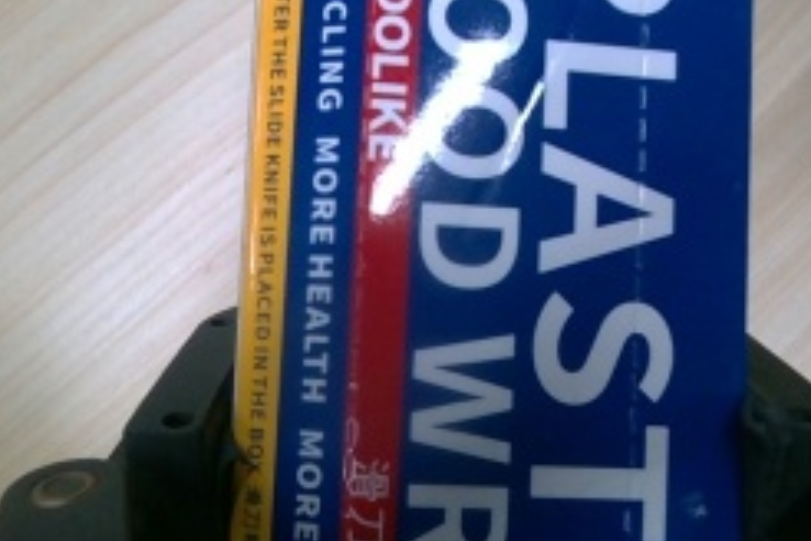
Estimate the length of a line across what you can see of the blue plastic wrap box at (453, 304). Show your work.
Physical span ≈ 5.2 cm
Opposite edges: (243, 299), (744, 311)
Span in pixels = √((744 − 243)² + (311 − 299)²) = 501 px
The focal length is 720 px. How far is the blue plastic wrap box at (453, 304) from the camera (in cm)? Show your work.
Distance from the camera = focal length × physical span ÷ span in pixels = 720 × 5.2 ÷ 501 = 7.5 cm
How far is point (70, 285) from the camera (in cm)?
25.6
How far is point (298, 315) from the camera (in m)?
0.075
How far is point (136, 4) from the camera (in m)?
0.255
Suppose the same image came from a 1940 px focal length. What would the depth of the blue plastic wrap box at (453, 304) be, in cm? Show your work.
Distance from the camera = focal length × physical span ÷ span in pixels = 1940 × 5.2 ÷ 501 = 20.1 cm
